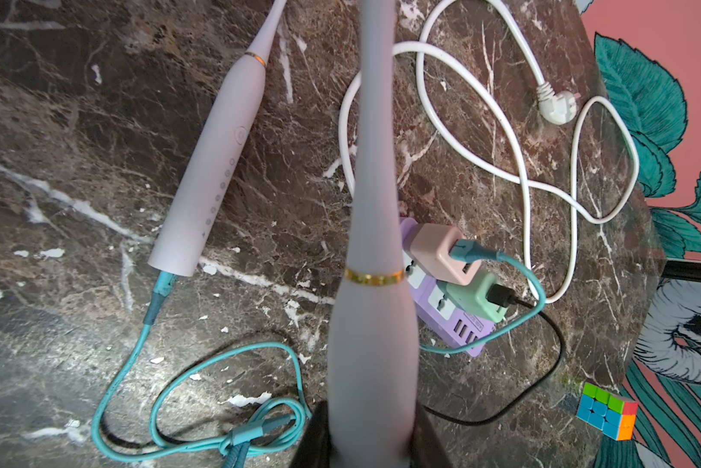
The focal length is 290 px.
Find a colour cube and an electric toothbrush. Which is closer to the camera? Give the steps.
Colour cube: pixel (607, 412), depth ≈ 44.4 cm
Electric toothbrush: pixel (200, 195), depth ≈ 17.1 cm
Compare the depths: 17.1 < 44.4
Closer to the camera: electric toothbrush
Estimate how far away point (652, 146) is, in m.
0.502
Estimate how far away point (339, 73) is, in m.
0.228
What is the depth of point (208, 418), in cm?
20.3
